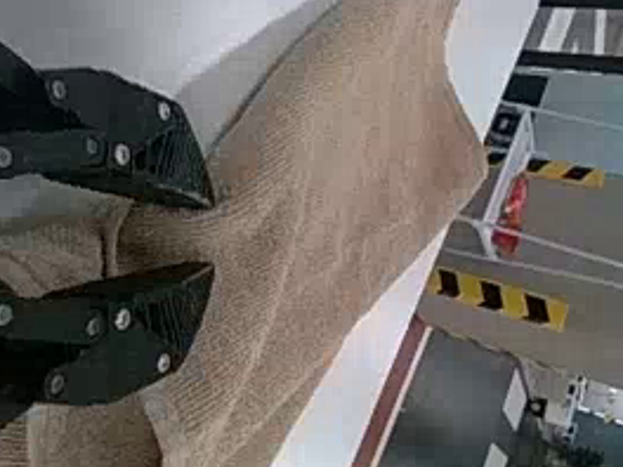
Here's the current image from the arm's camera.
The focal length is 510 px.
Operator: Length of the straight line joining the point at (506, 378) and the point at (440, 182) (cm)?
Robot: 594.2 centimeters
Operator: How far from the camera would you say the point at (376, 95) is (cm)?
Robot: 32.4 centimeters
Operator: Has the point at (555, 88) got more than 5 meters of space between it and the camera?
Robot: No
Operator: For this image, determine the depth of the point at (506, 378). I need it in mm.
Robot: 5651 millimeters
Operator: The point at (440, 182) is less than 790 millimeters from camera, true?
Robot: Yes
